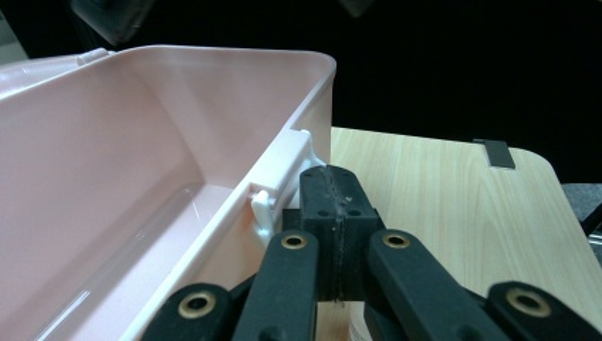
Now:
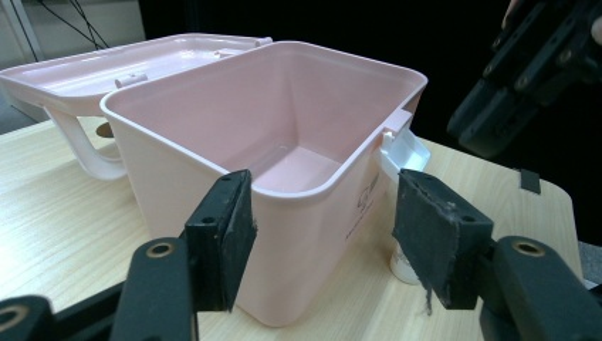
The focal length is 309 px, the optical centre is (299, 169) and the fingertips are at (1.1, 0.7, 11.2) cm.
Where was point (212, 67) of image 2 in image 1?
out of view
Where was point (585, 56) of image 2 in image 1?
out of view
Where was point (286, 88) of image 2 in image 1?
[160, 114]
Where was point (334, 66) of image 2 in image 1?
[210, 69]
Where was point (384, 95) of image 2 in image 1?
[287, 94]
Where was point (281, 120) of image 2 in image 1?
[173, 156]
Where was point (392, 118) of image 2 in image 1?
[266, 161]
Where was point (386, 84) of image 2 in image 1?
[287, 78]
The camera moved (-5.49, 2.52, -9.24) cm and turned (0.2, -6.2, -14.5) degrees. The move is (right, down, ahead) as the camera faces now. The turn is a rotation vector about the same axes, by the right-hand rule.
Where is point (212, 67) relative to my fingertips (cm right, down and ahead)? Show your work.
Same point in image 1: out of view, so can't triangulate
Depth by eye ≈ 25.6 cm
Right of the camera = (x − centre x) × depth / focal length = (212 − 299) × 25.6 / 309 = -7.2 cm
Down from the camera = (y − centre y) × depth / focal length = (67 − 169) × 25.6 / 309 = -8.5 cm
From the fingertips = (right, down, depth) − fingertips = (-7.2, -8.5, 25.6) − (1.1, 0.7, 11.2) = (-8.3, -9.2, 14.4) cm
Would closing now pinch that exact spot? no
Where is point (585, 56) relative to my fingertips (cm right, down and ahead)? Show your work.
Same point in image 1: out of view, so can't triangulate
Depth by eye ≈ 14.3 cm
Right of the camera ≈ 13.4 cm
Down from the camera ≈ -5.3 cm
From the fingertips = (right, down, depth) − fingertips = (13.4, -5.3, 14.3) − (1.1, 0.7, 11.2) = (12.3, -6.0, 3.1) cm
Would closing now pinch that exact spot? no
